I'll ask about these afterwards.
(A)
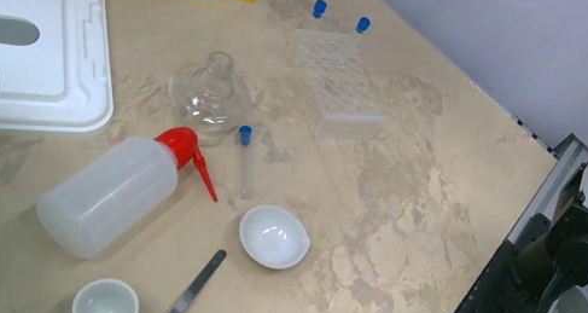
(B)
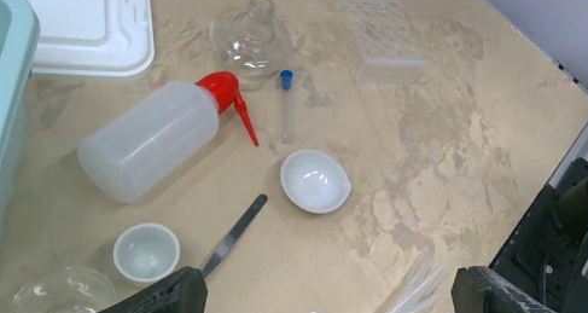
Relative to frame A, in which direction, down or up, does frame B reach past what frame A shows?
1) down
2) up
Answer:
1)
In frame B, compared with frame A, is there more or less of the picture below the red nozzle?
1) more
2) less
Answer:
1)
